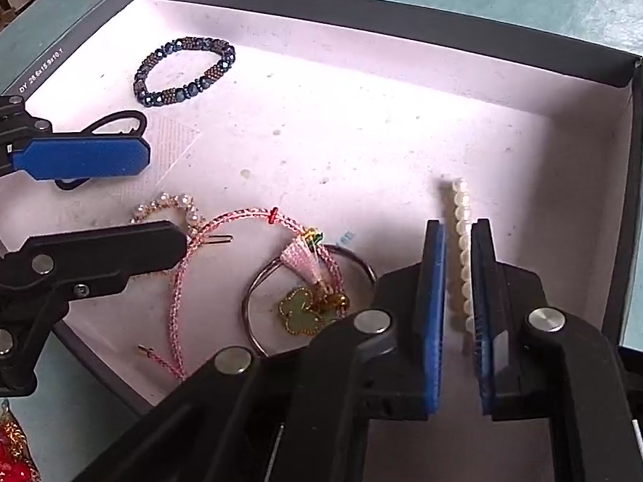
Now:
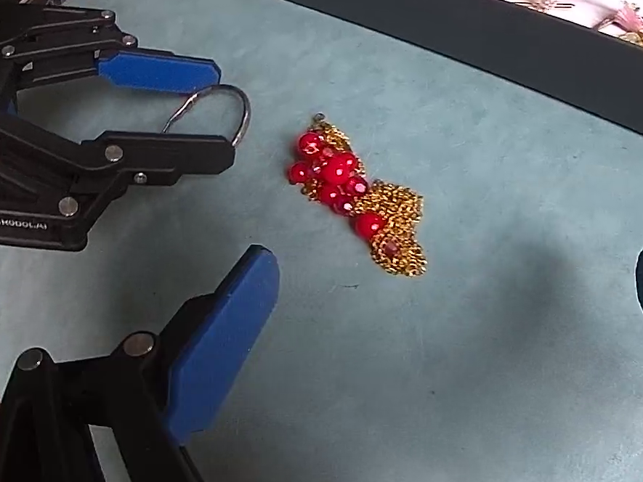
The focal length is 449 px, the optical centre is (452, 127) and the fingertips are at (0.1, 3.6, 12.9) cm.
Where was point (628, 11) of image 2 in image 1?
[298, 247]
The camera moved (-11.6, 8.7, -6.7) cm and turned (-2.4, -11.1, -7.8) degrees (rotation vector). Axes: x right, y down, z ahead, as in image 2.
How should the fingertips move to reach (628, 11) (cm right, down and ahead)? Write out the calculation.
Match in image 1: (298, 247)
Lens distortion: too large to triangulate
Depth ≈ 21.1 cm
Right of the camera ≈ 9.0 cm
Down from the camera ≈ -5.9 cm
Offset = (right, down, depth) − fingertips = (9.0, -5.9, 21.1) − (0.1, 3.6, 12.9) = (8.9, -9.5, 8.2) cm
Between the fingers? no
